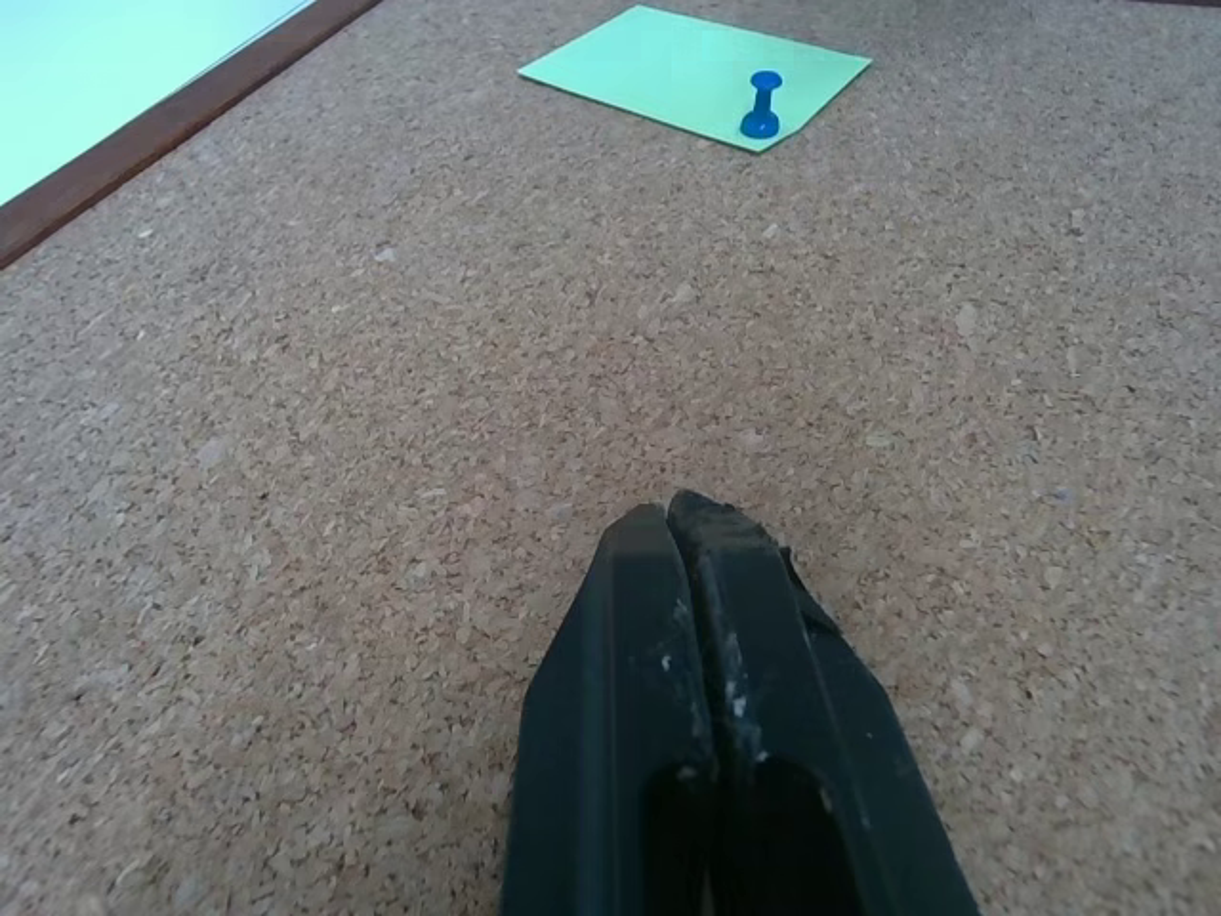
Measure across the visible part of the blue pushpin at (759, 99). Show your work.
Actual size ≈ 1.4 cm
Edge pixels: (758, 138), (761, 71)
Apparent size = √((761 − 758)² + (138 − 71)²) = 67 px
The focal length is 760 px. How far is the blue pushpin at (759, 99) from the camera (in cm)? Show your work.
Distance = focal length × actual size / apparent size = 760 × 1.4 / 67 = 15.9 cm
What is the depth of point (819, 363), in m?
0.127
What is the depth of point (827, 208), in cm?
15.3
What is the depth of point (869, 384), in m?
0.123
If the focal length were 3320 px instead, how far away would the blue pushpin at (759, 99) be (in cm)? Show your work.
Distance = focal length × actual size / apparent size = 3320 × 1.4 / 67 = 69.4 cm
